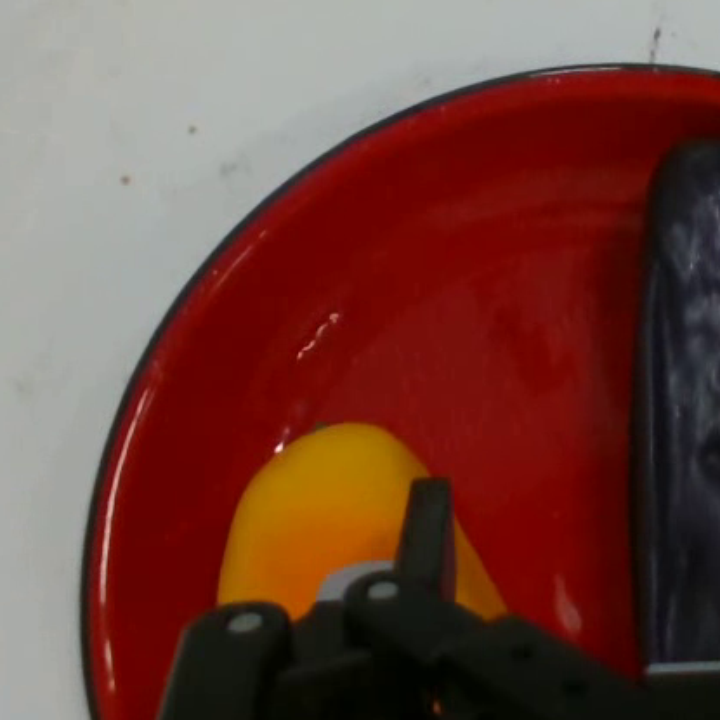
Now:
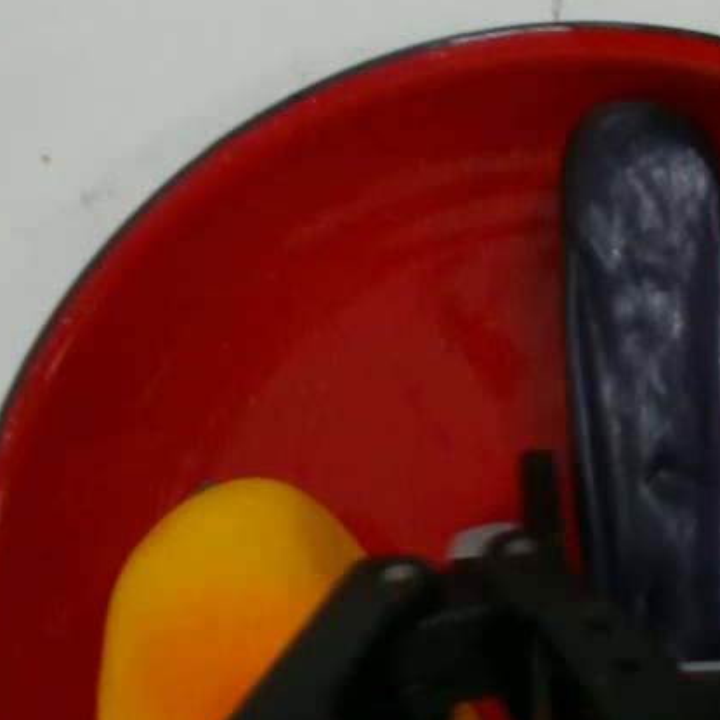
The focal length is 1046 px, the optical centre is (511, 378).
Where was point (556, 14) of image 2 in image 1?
[652, 54]
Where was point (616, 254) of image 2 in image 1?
[692, 268]
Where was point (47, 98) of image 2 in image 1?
[198, 77]
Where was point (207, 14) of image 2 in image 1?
[345, 20]
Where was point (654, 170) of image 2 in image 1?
out of view
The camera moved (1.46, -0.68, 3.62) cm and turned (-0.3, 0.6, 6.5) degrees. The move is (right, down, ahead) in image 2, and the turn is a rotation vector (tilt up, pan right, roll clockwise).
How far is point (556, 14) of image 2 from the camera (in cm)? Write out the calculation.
Match in image 1: (652, 54)
Lens distortion: small
Without the rotation = (652, 54) rotated by (0.3, -0.6, -6.5) degrees = (603, 35)
Parallax in x = 603 - 556 = 47 px
Pixels from centre = 603 - 511 = 92 px
Depth = (focal length * move right - pixels from centre * move ahead) / parallax = (1046 * 1.46 - 92 * 3.62) / 47 = (1527.16 - 333.04) / 47 = 1194.12 / 47 = 25.4 cm
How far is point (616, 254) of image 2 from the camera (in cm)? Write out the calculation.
Match in image 1: (692, 268)
Lens distortion: small
Without the rotation = (692, 268) rotated by (0.3, -0.6, -6.5) degrees = (667, 244)
Parallax in x = 667 - 616 = 51 px
Pixels from centre = 667 - 511 = 156 px
Depth = (focal length * move right - pixels from centre * move ahead) / parallax = (1046 * 1.46 - 156 * 3.62) / 51 = (1527.16 - 564.72) / 51 = 962.44 / 51 = 18.9 cm
